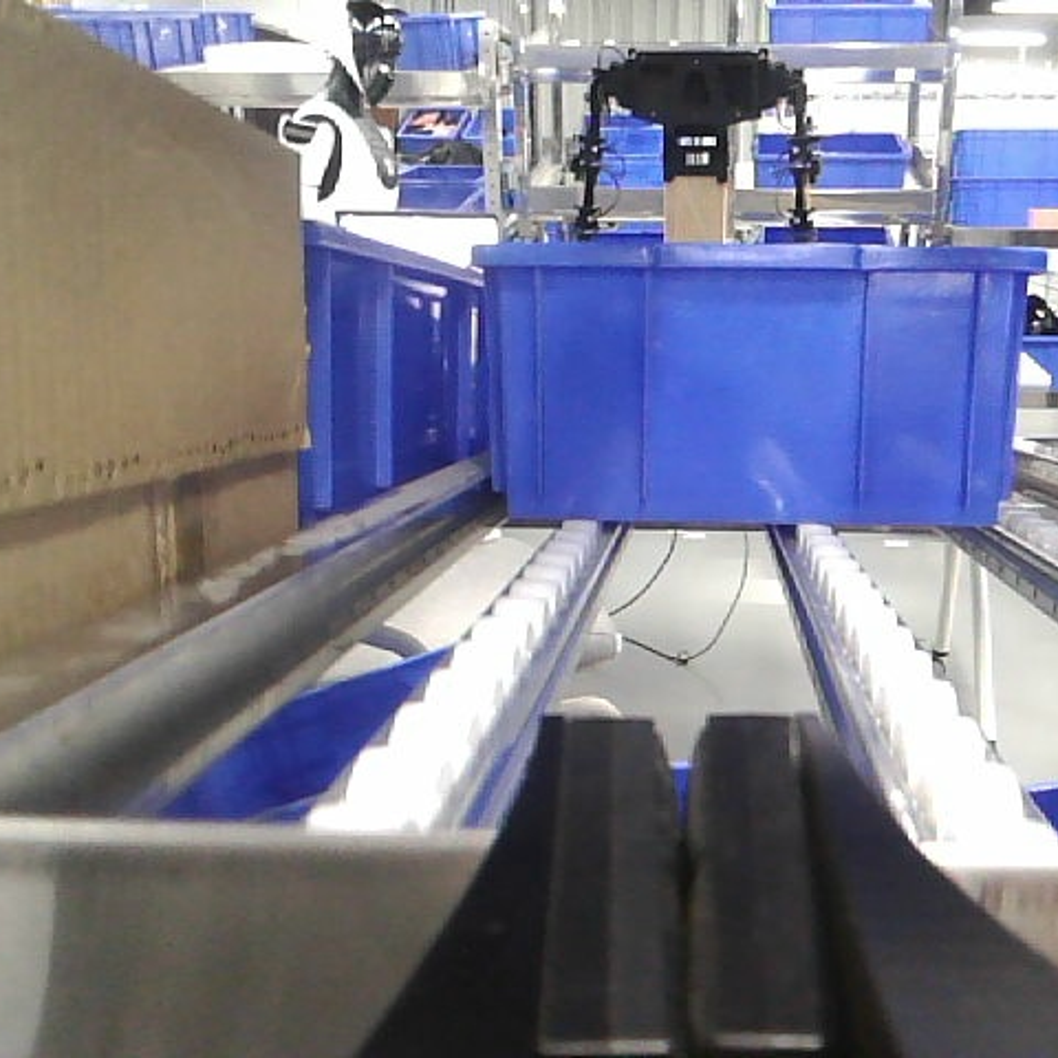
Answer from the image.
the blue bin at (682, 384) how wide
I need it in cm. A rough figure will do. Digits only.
17
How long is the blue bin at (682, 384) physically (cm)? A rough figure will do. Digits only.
33
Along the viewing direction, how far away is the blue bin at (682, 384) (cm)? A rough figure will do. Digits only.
66
